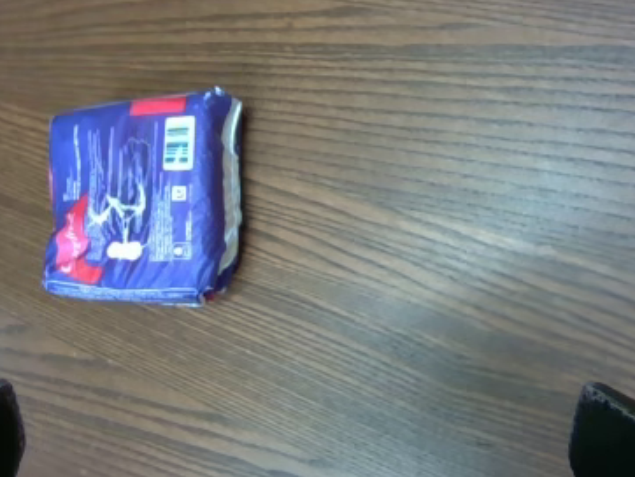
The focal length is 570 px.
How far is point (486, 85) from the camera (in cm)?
33.6
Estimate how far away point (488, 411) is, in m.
0.320
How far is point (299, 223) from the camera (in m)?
0.370
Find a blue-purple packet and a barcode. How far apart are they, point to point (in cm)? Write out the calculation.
Blue-purple packet: at (144, 153), depth ~ 34.4 cm
Barcode: at (179, 125), depth ~ 33.9 cm
Gap in the image plane ~ 2.7 cm
Depth gap = 34.4 - 33.9 = 0.5 cm
Distance = sqrt(gap in the image plane**2 + depth gap**2) = sqrt(2.7**2 + 0.5**2) = 2.7 cm
